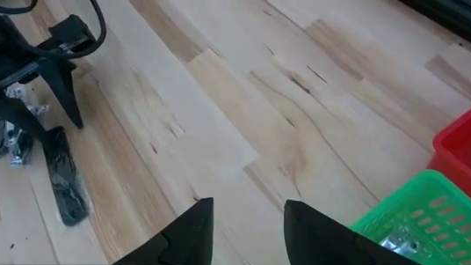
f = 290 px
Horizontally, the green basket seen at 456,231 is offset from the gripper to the right.
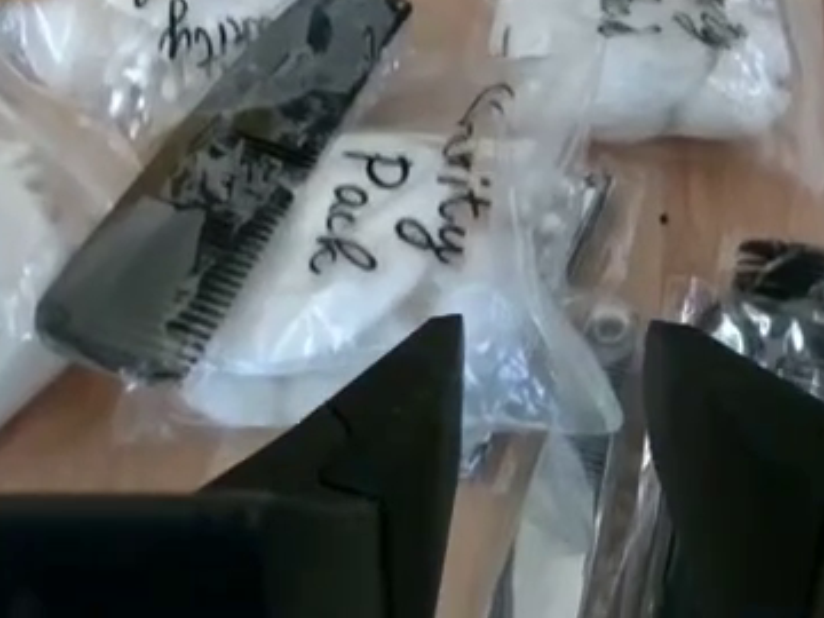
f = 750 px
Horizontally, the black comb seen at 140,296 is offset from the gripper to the left.
